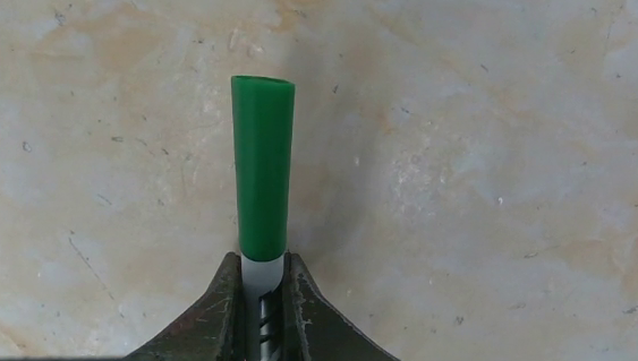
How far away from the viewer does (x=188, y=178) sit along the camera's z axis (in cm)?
14.3

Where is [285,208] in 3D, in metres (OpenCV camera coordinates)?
(-0.008, 0.007, 0.112)

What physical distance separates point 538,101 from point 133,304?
13.7 cm

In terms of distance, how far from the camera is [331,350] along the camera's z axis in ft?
0.253

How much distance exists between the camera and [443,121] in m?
0.137

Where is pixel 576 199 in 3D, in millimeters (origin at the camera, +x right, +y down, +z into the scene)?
(72, 6, 143)

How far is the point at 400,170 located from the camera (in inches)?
5.57

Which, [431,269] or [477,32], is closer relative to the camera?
[477,32]

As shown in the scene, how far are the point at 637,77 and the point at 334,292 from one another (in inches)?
3.99

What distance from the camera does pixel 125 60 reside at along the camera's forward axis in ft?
0.437

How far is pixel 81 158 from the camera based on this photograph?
0.465 ft

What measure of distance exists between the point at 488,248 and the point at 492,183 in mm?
20

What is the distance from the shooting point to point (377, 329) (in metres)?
0.157

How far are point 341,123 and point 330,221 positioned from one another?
29mm

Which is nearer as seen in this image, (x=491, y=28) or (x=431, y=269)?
(x=491, y=28)

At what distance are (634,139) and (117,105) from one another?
14.3cm

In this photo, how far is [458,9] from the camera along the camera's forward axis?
12.9 centimetres

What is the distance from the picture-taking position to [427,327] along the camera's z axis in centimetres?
15.7

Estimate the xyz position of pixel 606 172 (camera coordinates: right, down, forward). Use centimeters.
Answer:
(7.9, -0.2, 14.1)

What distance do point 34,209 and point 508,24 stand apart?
0.482ft
